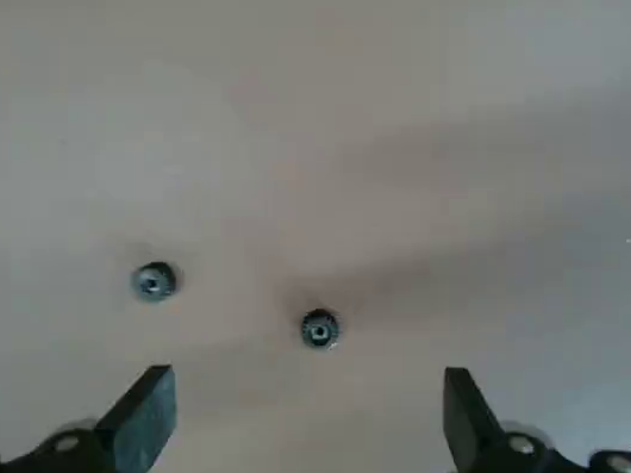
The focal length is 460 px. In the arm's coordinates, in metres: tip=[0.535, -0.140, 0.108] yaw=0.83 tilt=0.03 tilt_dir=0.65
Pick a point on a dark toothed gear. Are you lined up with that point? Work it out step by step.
Dark toothed gear: pixel (319, 328)
Going straight down, the gripper lands at: (319, 287)
Offset right in the picture: about 0.000 m
Offset up in the picture: about -0.022 m
Picture right, in the arm's axes = (cos(yaw), sin(yaw)) = (cos(0.83), sin(0.83)) = (0.675, 0.738)
Picture up, in the arm's axes = (-sin(yaw), cos(yaw)) = (-0.738, 0.675)
Move = offset right * picture right + offset up * picture up = 0.000 * (0.675, 0.738) + (-0.022) * (-0.738, 0.675) = (0.016, -0.015) m
New position = tip + move = (0.535, -0.140) + (0.016, -0.015) = (0.551, -0.155) m
Distance to move = sqrt(0.016^2 + (-0.015)^2) = 0.022 m
Lined up (within 0.02 m)? 0.022 >= 0.02, so no
